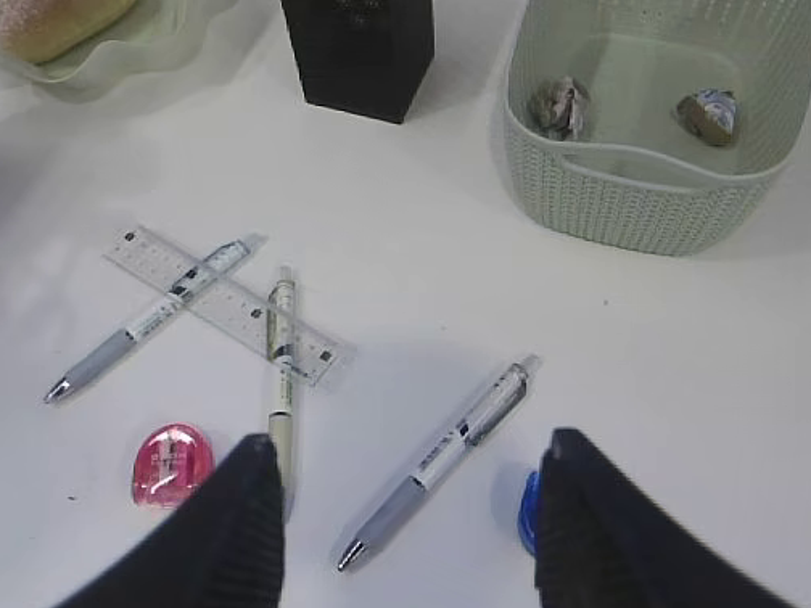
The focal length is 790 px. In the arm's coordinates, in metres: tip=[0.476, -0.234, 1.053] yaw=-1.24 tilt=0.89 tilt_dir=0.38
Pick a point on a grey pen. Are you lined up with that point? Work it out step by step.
Grey pen: at (441, 444)
Going straight down, the gripper lands at: (437, 604)
Gap right in the picture ≈ 0.005 m
Gap up in the picture ≈ 0.076 m
Picture right, in the arm's axes = (cos(yaw), sin(yaw)) = (cos(-1.24), sin(-1.24)) = (0.325, -0.946)
Picture up, in the arm's axes = (-sin(yaw), cos(yaw)) = (0.946, 0.325)
Move = gap right × picture right + gap up × picture up = 0.005 × (0.325, -0.946) + 0.076 × (0.946, 0.325) = (0.074, 0.020) m
Target = tip + move = (0.476, -0.234) + (0.074, 0.020) = (0.550, -0.214) m
Distance to move = √(0.074² + 0.020²) = 0.077 m
Lined up (within 0.02 m)? 0.077 ≥ 0.02, so no
